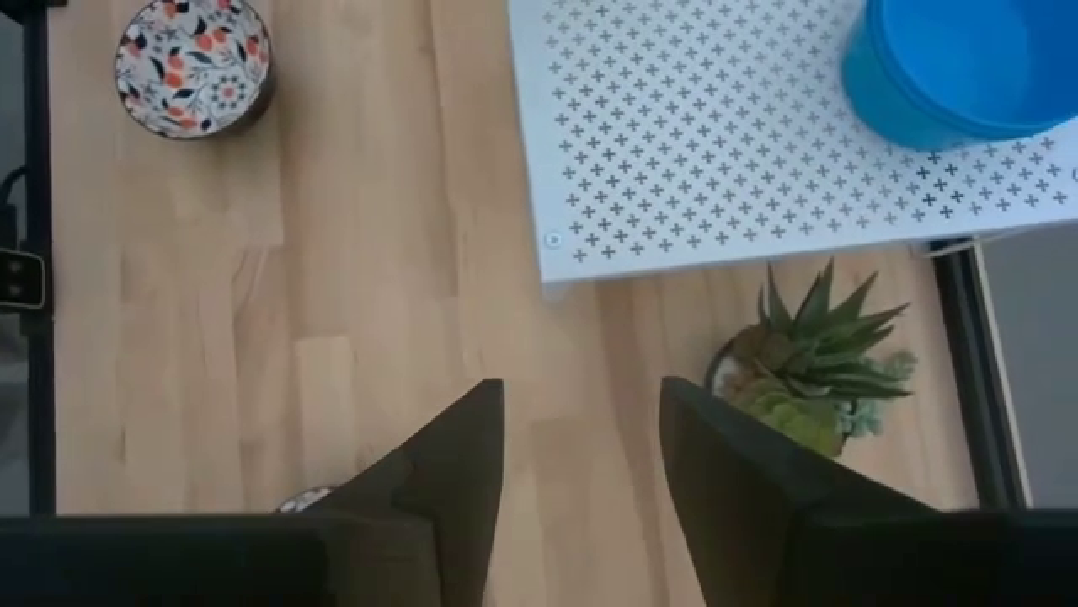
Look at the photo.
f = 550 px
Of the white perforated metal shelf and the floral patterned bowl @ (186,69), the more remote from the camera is the floral patterned bowl.
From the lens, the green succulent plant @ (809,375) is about 0.342 metres away.
